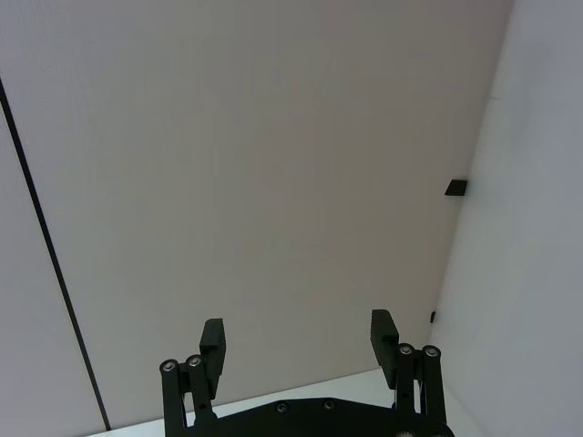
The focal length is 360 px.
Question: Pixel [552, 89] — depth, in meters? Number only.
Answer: 0.28

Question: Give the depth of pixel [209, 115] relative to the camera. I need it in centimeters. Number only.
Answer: 28

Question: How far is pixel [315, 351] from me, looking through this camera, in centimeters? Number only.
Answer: 42

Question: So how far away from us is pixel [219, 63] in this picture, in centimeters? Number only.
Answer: 27

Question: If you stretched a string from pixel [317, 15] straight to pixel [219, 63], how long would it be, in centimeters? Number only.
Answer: 8

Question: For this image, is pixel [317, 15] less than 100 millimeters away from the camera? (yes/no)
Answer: no

